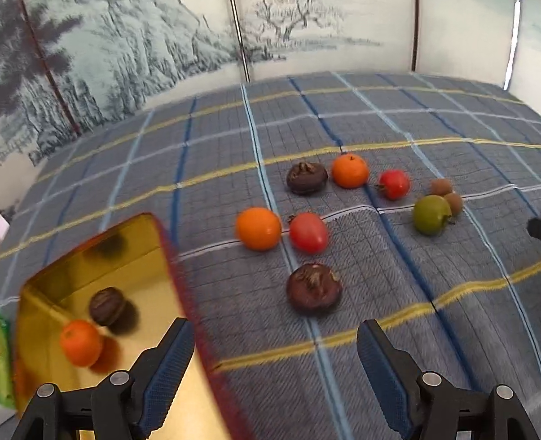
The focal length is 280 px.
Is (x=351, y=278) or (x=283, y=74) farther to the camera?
(x=283, y=74)

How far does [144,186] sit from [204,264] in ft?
0.565

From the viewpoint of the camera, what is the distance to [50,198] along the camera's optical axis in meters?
0.389

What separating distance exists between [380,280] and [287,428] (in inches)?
5.14

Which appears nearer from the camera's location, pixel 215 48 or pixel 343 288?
pixel 343 288

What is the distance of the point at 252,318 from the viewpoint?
7.89 inches

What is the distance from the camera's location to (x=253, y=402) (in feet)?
0.511

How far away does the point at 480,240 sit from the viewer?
0.216m

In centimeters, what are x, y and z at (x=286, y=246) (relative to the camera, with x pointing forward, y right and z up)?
(24.3, 1.4, -2.3)

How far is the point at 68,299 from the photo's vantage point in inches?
8.99

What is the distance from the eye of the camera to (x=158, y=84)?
61.1 cm

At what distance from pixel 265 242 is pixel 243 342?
0.083m

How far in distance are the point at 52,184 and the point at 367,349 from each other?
0.596 m

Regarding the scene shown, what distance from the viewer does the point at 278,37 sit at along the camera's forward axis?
597 millimetres

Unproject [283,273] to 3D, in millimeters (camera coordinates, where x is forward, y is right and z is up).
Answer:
(224, 10, -44)

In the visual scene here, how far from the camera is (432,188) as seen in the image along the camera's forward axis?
0.839 ft
